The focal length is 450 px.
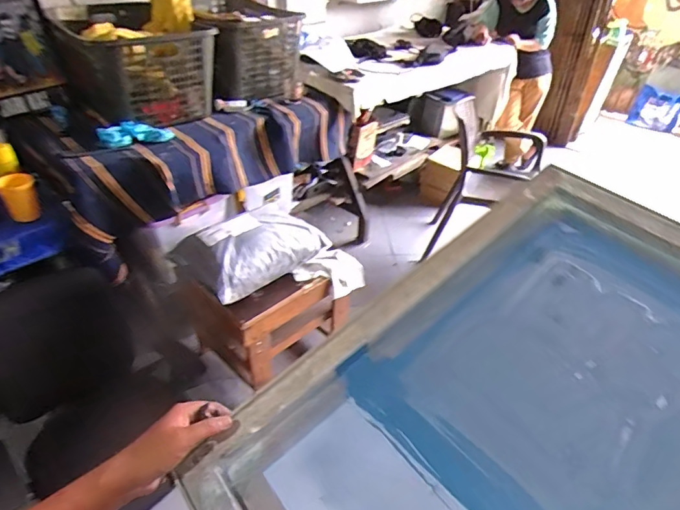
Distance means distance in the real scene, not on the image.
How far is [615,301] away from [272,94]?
1.62 meters

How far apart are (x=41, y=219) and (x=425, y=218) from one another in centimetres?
195.8

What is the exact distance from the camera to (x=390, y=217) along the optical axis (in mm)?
2805

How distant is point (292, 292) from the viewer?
1.60 meters

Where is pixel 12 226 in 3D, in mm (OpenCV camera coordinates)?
(-952, -84, 1316)

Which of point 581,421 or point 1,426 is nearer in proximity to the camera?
point 581,421

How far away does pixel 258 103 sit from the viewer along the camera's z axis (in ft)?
5.78

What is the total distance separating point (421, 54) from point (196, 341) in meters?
1.75

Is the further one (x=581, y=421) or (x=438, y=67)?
(x=438, y=67)

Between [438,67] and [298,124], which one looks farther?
[438,67]

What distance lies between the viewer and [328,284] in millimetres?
1640

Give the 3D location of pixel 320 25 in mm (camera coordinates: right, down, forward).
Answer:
(-102, -1220, 2405)

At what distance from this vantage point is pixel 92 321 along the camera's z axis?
1586mm

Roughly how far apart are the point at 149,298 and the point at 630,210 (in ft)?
5.19

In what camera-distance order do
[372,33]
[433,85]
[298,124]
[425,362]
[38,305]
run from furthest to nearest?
[372,33]
[433,85]
[298,124]
[38,305]
[425,362]

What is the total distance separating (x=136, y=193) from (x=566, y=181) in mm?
1283

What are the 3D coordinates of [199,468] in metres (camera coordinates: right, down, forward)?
(-0.153, 0.232, 0.491)

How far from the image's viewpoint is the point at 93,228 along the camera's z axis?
54.68 inches

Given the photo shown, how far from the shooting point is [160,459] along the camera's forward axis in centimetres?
46.3

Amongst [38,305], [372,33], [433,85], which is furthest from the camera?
[372,33]

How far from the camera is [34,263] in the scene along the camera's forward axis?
1.39 metres

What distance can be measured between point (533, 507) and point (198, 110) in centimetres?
155.3

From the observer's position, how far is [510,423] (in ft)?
1.64
